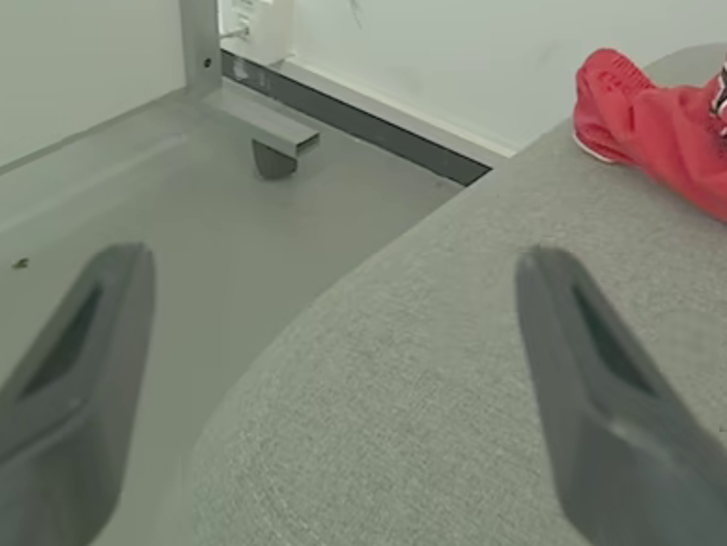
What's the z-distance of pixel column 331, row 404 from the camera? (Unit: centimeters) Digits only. 35.1
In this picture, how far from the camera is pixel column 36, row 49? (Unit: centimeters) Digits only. 85.9
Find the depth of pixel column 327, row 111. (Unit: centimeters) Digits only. 113.1
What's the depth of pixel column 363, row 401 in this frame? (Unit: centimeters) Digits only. 34.9
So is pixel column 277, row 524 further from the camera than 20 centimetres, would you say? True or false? True.
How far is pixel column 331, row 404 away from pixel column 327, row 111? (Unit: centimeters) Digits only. 82.0
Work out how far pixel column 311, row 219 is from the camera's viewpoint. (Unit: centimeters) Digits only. 104.5
